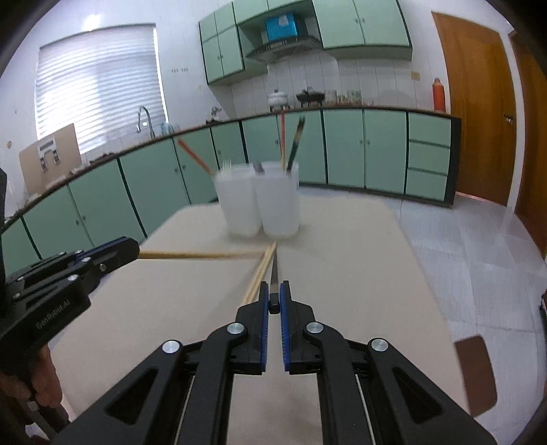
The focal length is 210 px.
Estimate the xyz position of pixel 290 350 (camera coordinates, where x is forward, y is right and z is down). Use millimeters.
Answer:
(69, 6, 43)

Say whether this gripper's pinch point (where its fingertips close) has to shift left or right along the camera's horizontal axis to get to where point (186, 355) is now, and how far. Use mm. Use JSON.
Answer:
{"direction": "left", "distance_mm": 35}

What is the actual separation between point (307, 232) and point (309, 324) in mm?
315

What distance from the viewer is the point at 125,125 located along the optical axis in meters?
1.477

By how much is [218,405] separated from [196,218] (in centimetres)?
51.8

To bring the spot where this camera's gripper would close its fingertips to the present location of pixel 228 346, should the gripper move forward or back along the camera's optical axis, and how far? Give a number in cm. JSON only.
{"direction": "back", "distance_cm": 6.1}

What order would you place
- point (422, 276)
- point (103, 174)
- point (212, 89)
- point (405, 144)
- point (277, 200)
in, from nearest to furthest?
point (422, 276), point (277, 200), point (103, 174), point (405, 144), point (212, 89)

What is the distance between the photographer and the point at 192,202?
176.9 cm

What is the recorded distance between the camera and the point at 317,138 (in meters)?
1.737

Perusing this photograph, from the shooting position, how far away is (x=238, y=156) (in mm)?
2189

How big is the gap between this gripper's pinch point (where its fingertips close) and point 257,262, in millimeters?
207

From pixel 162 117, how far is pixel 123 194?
1117mm

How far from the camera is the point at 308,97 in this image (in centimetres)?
172.2

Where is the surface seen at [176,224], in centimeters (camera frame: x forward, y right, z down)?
(51.2, -25.7, -2.4)

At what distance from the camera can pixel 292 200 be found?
34.9cm

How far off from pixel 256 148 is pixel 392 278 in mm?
2178

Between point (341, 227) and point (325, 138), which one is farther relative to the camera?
point (325, 138)

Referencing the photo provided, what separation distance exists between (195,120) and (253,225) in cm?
238.5

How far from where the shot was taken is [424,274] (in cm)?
24.3

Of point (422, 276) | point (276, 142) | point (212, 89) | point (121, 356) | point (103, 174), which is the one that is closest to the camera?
point (121, 356)

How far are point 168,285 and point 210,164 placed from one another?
1.789m

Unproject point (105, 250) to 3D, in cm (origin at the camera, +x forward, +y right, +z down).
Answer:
(11.5, -12.1, 1.3)

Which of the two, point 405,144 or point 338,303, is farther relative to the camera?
point 405,144

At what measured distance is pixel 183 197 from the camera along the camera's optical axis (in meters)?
1.675

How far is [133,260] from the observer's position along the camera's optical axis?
137 millimetres

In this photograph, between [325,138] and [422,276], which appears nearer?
[422,276]

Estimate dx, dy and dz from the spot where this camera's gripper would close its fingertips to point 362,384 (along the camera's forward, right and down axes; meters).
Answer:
(-0.070, 0.033, 0.021)
